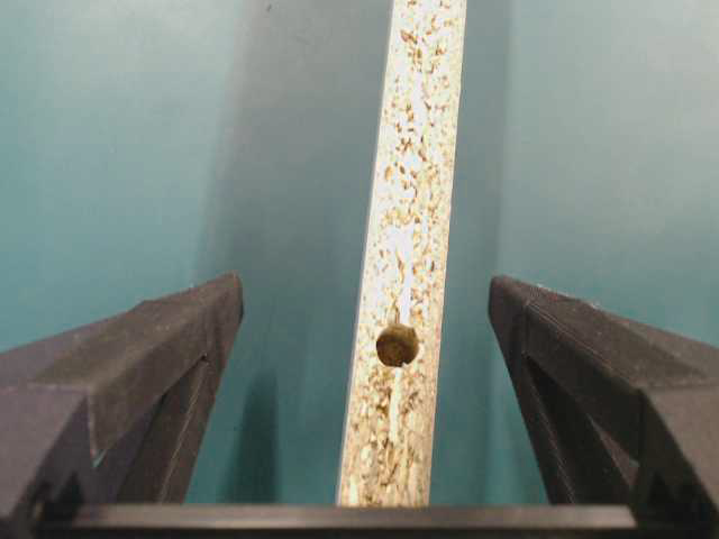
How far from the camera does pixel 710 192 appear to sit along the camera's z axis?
193 millimetres

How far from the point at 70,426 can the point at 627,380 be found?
0.074 m

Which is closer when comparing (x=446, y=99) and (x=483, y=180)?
(x=446, y=99)

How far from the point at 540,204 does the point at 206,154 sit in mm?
91

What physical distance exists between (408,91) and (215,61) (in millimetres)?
75

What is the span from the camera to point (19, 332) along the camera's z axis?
0.578 ft

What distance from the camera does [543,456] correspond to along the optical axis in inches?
5.26

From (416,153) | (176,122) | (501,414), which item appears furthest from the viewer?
(176,122)

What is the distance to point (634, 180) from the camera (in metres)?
0.194

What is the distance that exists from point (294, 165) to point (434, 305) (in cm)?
7.2

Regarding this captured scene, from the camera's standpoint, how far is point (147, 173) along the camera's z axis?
0.190m

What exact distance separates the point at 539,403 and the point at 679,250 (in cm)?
7.8

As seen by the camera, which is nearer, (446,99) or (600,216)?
(446,99)

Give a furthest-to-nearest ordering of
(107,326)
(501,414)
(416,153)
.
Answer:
(501,414) → (416,153) → (107,326)

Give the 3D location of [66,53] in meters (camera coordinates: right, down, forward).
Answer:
(-0.078, -0.060, 0.200)

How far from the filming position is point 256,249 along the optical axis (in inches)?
7.26

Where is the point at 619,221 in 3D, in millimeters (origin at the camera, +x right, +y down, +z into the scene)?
(73, -12, 190)

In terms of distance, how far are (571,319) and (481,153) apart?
79mm

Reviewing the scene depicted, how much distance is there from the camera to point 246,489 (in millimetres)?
167

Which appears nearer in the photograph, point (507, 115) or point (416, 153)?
point (416, 153)

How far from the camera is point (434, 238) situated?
0.460 ft

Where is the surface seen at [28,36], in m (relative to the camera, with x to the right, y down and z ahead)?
(-0.090, -0.065, 0.201)

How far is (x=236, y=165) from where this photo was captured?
191mm
